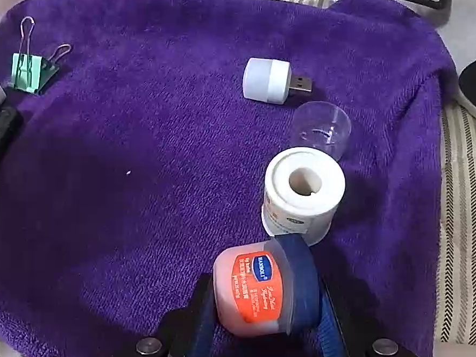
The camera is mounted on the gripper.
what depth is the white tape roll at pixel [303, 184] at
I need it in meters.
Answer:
about 0.121 meters
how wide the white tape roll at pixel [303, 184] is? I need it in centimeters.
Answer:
about 2.6 centimeters
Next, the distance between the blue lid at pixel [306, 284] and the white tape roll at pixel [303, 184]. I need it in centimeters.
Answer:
about 3.7 centimeters
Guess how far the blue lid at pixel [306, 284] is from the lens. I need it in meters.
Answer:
about 0.105 meters
